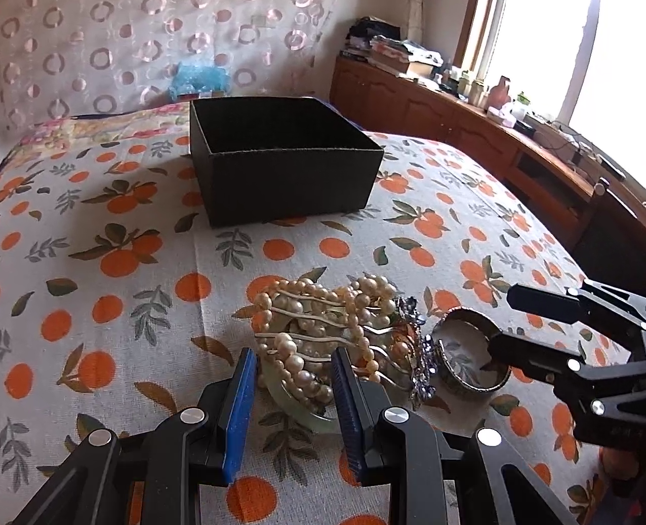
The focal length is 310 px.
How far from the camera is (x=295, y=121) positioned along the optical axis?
0.958 ft

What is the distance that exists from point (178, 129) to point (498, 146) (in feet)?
4.297

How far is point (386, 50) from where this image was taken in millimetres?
1532

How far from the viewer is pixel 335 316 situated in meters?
0.149

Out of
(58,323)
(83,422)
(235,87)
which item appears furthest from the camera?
(235,87)

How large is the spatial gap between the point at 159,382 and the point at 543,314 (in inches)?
8.95

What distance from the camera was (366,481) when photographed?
0.063 meters

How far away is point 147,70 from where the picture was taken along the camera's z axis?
142.2 cm

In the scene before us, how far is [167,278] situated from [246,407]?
10.8cm

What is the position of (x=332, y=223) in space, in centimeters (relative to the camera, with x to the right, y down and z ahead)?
(0.7, -2.9, 23.4)

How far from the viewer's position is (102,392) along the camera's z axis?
10.9cm

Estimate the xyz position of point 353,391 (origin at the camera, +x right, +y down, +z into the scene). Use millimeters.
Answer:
(10, 39, 89)

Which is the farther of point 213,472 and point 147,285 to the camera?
point 147,285

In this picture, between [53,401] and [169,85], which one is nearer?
[53,401]

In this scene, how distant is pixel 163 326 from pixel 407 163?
319 millimetres

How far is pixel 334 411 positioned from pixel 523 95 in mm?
1767

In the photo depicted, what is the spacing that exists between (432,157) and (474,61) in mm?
1841

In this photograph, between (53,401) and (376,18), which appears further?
(376,18)

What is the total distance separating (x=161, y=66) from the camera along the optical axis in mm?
1461

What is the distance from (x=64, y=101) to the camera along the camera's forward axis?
1.220 meters

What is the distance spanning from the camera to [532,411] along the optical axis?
0.151 metres

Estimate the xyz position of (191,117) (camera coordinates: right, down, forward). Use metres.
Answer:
(-0.107, -0.123, 0.224)

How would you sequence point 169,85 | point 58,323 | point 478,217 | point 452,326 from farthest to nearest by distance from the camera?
point 169,85 → point 478,217 → point 452,326 → point 58,323
